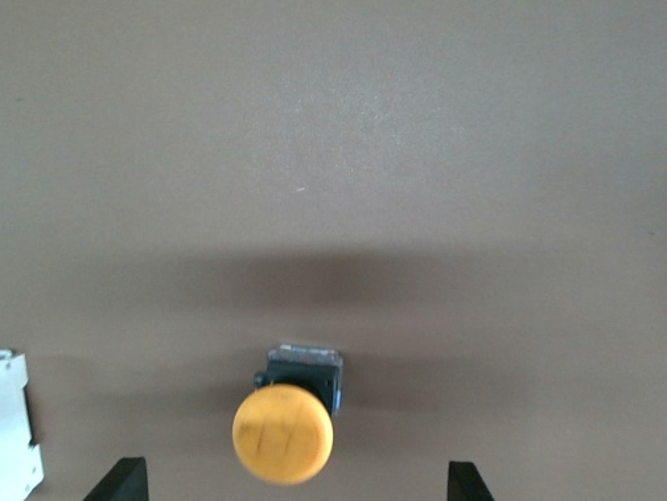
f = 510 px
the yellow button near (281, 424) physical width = 1.5 in.
